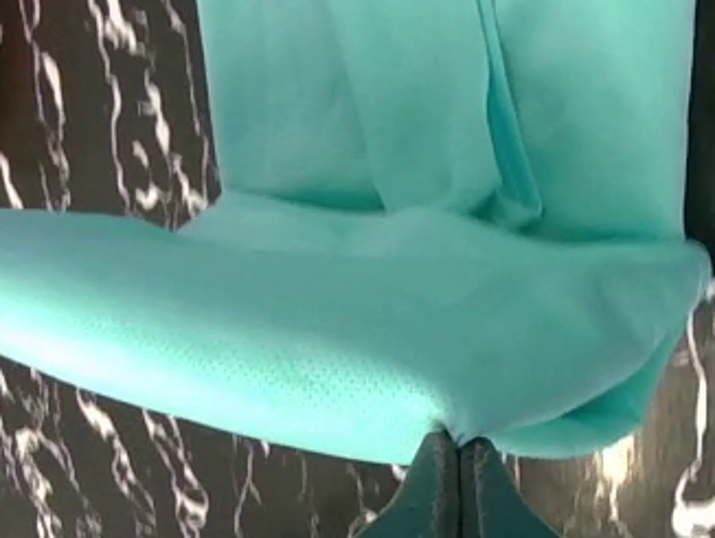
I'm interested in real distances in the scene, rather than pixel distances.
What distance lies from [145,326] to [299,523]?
27.3cm

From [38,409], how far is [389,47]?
348 millimetres

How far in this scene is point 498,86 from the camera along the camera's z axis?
0.983ft

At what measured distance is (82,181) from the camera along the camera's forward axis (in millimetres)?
465

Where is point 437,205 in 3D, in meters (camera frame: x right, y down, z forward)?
(0.030, -0.023, 0.314)

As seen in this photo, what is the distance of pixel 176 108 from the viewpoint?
41.3 cm

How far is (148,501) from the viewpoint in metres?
0.509

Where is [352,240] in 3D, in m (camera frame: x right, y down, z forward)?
(-0.001, -0.010, 0.317)

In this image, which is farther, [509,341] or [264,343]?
[509,341]

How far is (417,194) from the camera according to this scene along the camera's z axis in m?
0.321

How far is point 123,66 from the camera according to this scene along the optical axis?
0.425 metres

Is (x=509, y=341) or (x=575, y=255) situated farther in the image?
(x=575, y=255)

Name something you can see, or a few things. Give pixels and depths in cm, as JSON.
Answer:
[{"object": "shirt", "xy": [420, 310], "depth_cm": 20.7}]

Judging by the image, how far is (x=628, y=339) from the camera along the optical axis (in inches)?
9.13

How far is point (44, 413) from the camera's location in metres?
0.544

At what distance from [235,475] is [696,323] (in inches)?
10.37

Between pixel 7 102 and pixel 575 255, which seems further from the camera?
pixel 7 102
